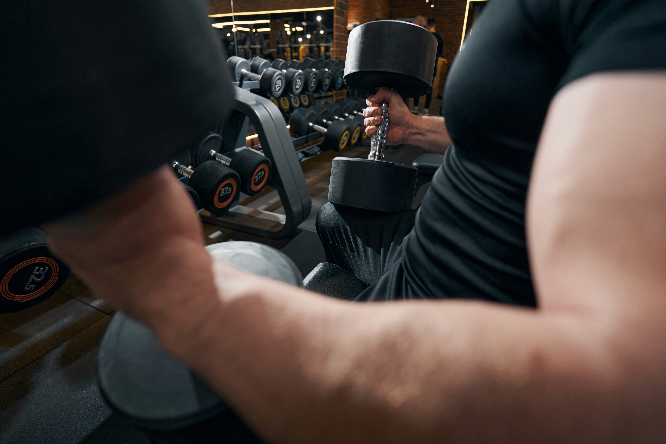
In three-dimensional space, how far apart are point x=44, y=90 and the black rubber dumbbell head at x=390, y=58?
I get 62.5 centimetres.
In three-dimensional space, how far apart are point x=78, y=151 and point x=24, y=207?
I get 6.4 centimetres.
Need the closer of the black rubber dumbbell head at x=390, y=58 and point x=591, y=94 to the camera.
Point x=591, y=94 is closest.
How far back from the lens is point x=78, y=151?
Somewhere near 30.7 centimetres.
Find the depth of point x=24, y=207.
About 31.1 centimetres from the camera.
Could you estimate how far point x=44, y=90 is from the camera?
That's 30.7 centimetres.
